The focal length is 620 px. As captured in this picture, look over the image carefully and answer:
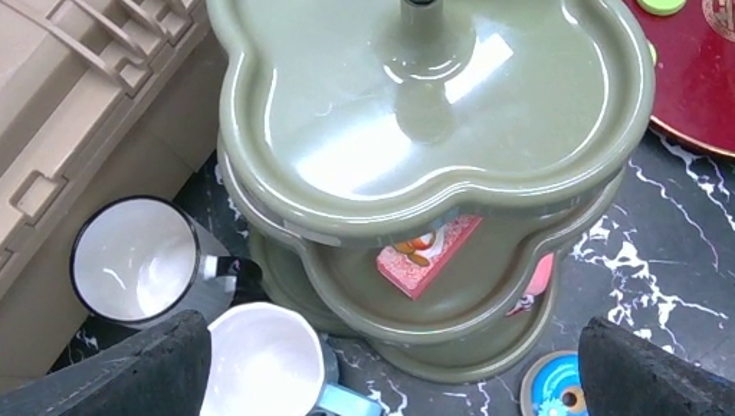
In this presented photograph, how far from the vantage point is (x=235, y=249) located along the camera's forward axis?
51.5 centimetres

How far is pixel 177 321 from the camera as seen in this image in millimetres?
135

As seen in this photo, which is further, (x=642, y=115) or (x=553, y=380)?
(x=553, y=380)

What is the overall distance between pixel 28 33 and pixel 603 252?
0.411 m

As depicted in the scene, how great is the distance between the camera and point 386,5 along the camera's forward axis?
0.931 feet

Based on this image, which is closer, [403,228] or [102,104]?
[403,228]

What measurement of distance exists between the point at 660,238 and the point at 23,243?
444 mm

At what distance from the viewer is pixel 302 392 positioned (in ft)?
1.207

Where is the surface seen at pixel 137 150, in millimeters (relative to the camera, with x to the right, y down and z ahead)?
(-155, -38, 434)

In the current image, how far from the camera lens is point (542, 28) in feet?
0.902

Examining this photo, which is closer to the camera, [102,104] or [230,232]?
[102,104]

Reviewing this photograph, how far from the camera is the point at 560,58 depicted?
0.268 meters

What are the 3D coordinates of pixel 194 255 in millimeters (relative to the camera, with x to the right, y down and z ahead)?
(-124, 35, 455)

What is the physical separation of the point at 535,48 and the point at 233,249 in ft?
1.053

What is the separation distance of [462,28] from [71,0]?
206mm

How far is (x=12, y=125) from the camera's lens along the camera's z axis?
331 millimetres

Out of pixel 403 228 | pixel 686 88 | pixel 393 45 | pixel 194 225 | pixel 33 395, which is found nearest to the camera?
pixel 33 395

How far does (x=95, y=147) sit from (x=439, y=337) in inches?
8.75

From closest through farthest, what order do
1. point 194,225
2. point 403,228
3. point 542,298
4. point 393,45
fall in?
point 403,228
point 393,45
point 194,225
point 542,298

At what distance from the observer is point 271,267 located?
0.497 metres

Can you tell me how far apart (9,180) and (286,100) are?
0.174 m

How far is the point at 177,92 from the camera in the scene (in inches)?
17.06

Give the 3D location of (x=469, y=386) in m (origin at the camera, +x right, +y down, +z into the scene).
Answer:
(0.079, 0.136, 0.465)
